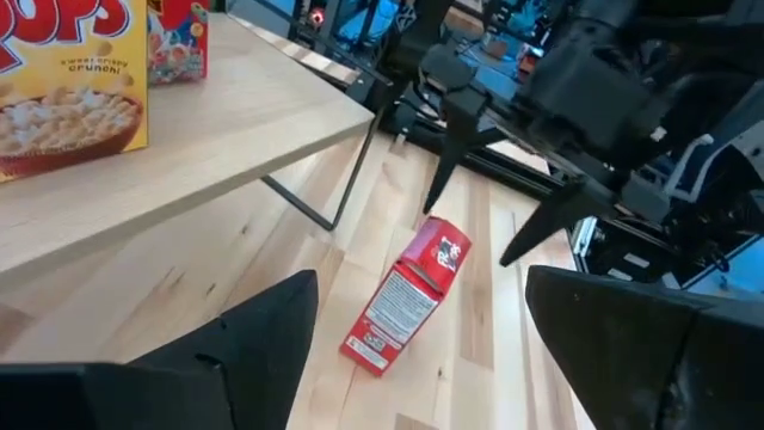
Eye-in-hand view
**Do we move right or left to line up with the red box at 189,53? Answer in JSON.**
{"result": "left"}

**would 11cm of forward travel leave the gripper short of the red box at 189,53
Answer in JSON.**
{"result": true}

